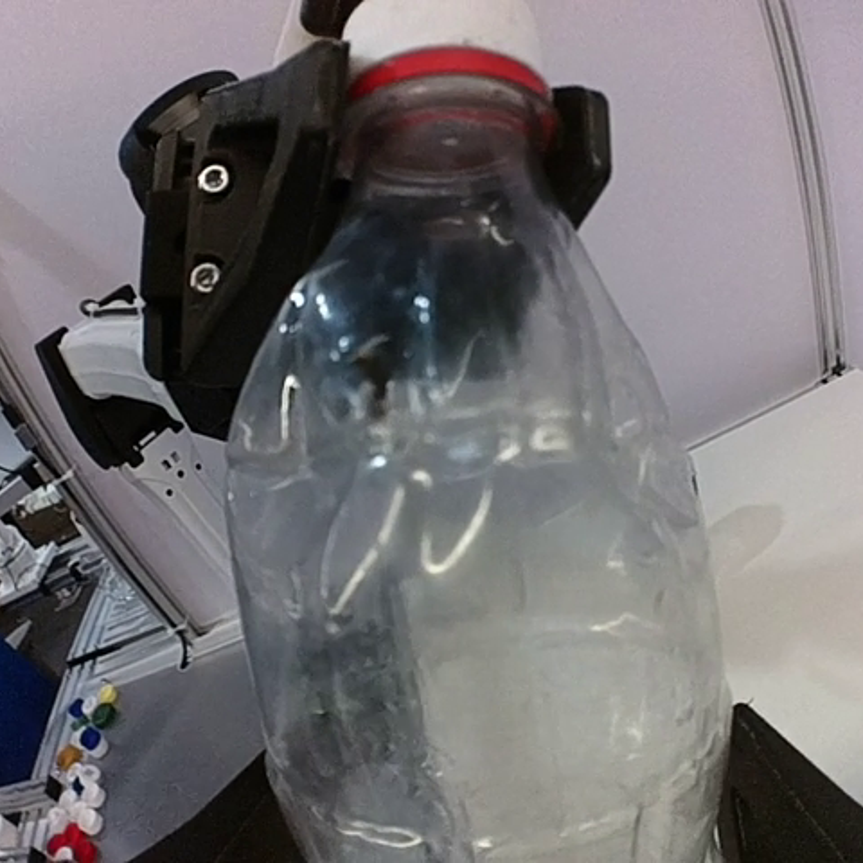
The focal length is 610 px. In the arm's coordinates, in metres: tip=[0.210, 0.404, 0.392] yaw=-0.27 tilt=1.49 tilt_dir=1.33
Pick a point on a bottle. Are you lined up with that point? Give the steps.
Bottle: at (468, 538)
Where the gripper would land if lowered straight down: (524, 745)
Offset right in the image ≈ 0.012 m, after correcting for the viewing angle (in raw pixels, the point is left of the landing spot)
Offset up in the image ≈ -0.010 m, after correcting for the viewing angle (in raw pixels, the point is above the landing spot)
Image right, in the arm's axes = (cos(yaw), sin(yaw)) = (cos(-0.27), sin(-0.27)) = (0.964, -0.267)
Image up, in the arm's axes = (-sin(yaw), cos(yaw)) = (0.267, 0.964)
Move = offset right · image right + offset up · image up = 0.012 · (0.964, -0.267) + (-0.010) · (0.267, 0.964) = (0.009, -0.013) m
Goal = tip + move = (0.210, 0.404) + (0.009, -0.013) = (0.219, 0.391) m
Distance to move = √(0.009² + (-0.013)²) = 0.016 m
Lined up (within 0.02 m)? 0.016 < 0.02, so yes
